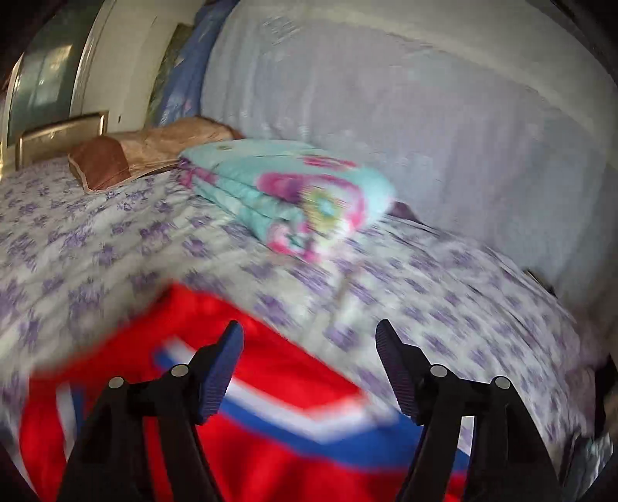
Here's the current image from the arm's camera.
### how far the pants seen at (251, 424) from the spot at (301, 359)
84 mm

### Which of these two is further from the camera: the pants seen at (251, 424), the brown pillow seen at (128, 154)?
the brown pillow

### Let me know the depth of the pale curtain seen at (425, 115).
519 mm

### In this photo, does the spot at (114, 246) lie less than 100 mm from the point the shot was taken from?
no

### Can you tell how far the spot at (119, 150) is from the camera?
399 mm

